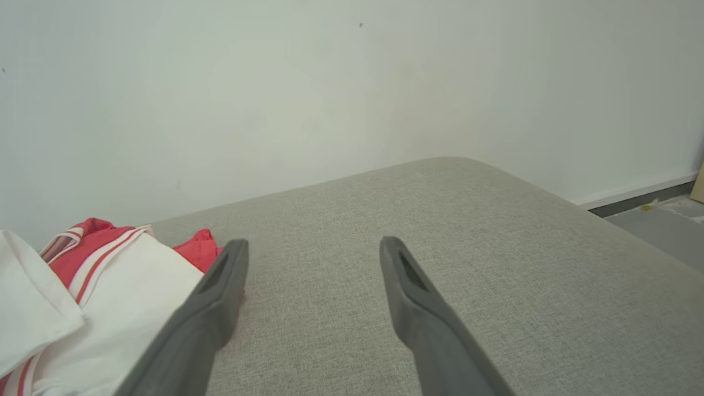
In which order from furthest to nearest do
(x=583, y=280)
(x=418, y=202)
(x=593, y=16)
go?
1. (x=593, y=16)
2. (x=418, y=202)
3. (x=583, y=280)

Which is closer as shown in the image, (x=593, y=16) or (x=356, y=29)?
(x=356, y=29)

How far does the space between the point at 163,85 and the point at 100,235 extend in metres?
0.360

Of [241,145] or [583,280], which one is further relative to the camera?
[241,145]

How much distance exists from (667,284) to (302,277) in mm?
274

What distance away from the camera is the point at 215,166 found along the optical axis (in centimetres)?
59.0

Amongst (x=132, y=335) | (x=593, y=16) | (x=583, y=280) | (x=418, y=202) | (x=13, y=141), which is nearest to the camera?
(x=132, y=335)

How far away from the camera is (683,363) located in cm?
18.4

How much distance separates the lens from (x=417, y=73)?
62.3 centimetres

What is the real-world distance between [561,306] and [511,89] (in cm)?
55.0

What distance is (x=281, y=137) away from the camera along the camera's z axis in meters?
0.603

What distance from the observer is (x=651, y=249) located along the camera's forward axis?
0.277m

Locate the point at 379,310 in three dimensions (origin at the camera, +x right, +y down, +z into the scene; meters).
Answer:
(0.021, 0.083, 0.237)

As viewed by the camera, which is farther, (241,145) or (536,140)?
(536,140)

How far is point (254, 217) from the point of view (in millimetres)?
394

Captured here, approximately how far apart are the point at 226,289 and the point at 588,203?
95.8 cm

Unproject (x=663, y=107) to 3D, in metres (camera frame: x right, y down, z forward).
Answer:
(0.696, -0.202, 0.781)

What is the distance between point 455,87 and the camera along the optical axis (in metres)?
0.649

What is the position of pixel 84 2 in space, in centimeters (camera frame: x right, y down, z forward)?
(-38.9, -28.7, 46.9)

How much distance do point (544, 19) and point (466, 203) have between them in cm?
47.5

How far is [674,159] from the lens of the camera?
2.791 ft

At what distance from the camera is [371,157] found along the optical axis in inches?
25.86

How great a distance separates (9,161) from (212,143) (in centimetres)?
33.9
